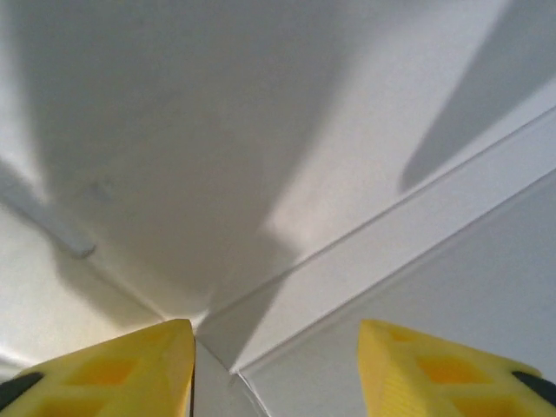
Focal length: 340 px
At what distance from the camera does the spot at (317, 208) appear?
12.3 centimetres

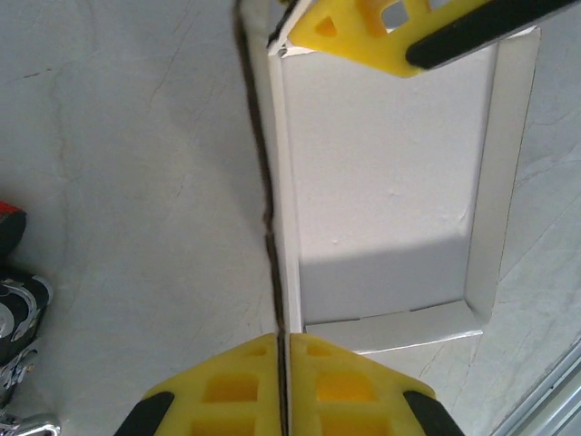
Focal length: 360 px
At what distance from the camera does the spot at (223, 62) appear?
23.1 centimetres

